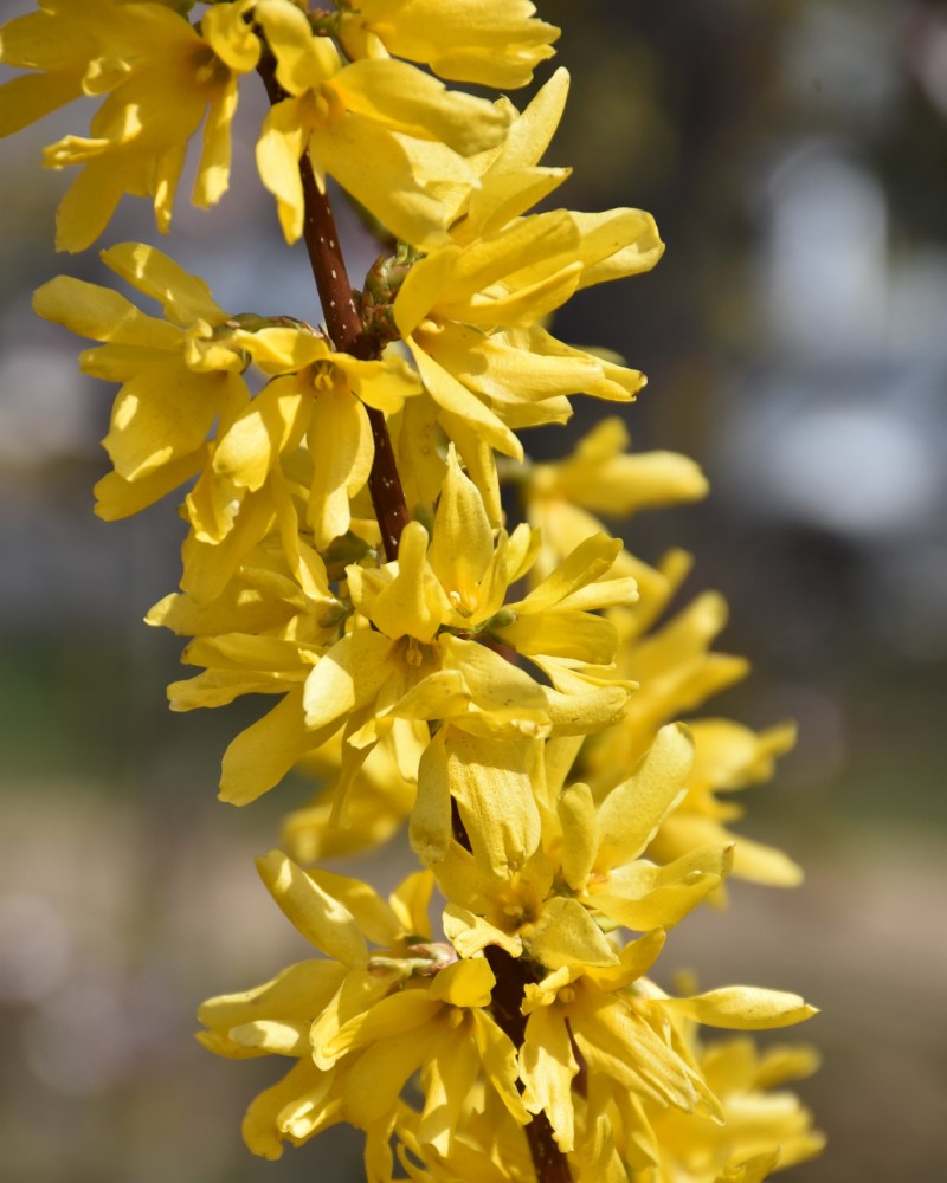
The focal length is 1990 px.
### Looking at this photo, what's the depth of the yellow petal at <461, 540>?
8.1 inches

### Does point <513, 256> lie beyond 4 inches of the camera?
Yes

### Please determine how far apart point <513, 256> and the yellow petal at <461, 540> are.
1.2 inches

